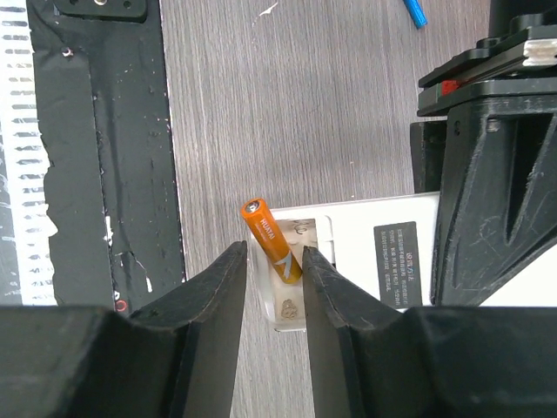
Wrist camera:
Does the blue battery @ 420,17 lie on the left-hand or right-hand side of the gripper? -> Right
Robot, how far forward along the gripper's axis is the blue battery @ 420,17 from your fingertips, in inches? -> ~12.0 in
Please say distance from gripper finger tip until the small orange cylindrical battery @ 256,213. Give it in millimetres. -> ~27 mm
